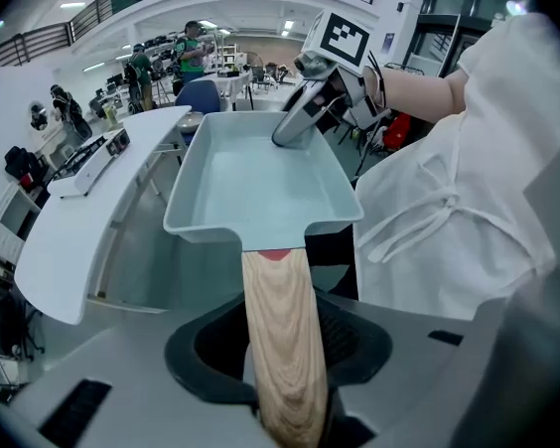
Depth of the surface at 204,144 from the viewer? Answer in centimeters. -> 14.4 centimeters
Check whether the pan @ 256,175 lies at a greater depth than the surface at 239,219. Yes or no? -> Yes
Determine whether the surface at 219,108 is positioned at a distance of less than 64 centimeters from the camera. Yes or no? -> No
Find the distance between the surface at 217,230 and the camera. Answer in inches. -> 4.0 inches
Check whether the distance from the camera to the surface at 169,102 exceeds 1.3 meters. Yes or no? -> Yes
